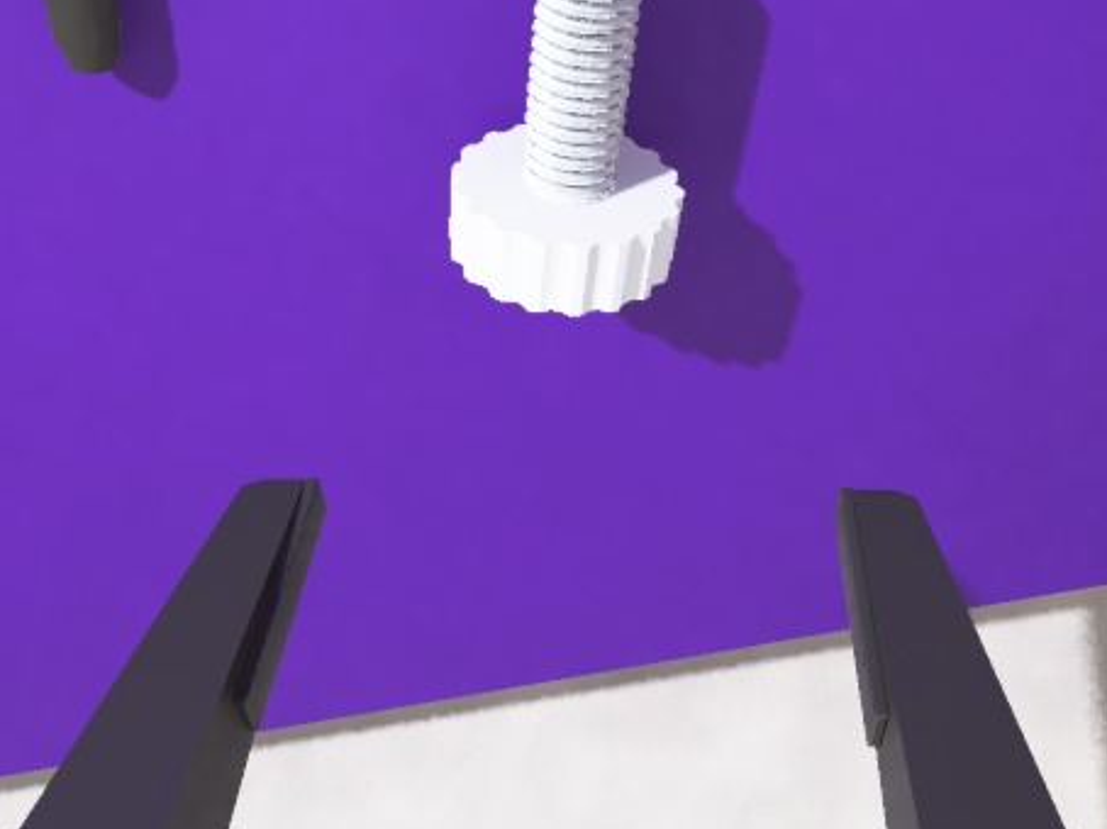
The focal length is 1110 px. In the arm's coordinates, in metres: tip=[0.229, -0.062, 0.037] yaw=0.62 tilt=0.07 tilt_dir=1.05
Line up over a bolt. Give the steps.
Bolt: at (566, 174)
Going straight down, the gripper lands at: (580, 121)
Gap right in the picture ≈ -0.003 m
Gap up in the picture ≈ -0.011 m
Picture right, in the arm's axes = (cos(yaw), sin(yaw)) = (cos(0.62), sin(0.62)) = (0.814, 0.581)
Picture up, in the arm's axes = (-sin(yaw), cos(yaw)) = (-0.581, 0.814)
Move = gap right · picture right + gap up · picture up = -0.003 · (0.814, 0.581) + (-0.011) · (-0.581, 0.814) = (0.004, -0.011) m
New position = tip + move = (0.229, -0.062) + (0.004, -0.011) = (0.233, -0.073) m
Distance to move = √(0.004² + (-0.011)²) = 0.012 m
Lined up to begin with (within 0.02 m)? 0.012 < 0.02, so yes
